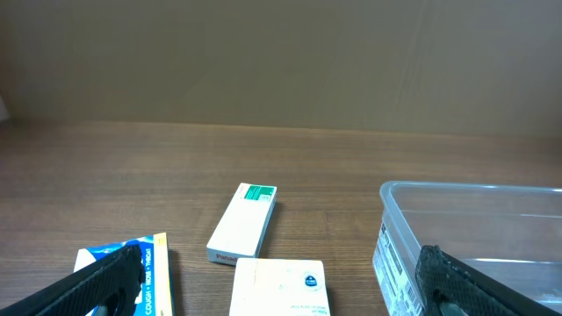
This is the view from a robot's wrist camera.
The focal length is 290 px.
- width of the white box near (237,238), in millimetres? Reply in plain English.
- The white box near (237,238) has a width of 52 millimetres.
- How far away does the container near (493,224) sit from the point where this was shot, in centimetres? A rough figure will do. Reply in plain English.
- The estimated depth of the container near (493,224) from the camera is 30 centimetres.
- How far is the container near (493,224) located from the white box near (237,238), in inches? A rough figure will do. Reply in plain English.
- Measured in 3D, the distance from the container near (493,224) to the white box near (237,238) is 11 inches.
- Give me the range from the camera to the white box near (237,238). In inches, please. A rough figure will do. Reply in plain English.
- Looking through the camera, the white box near (237,238) is about 12 inches away.
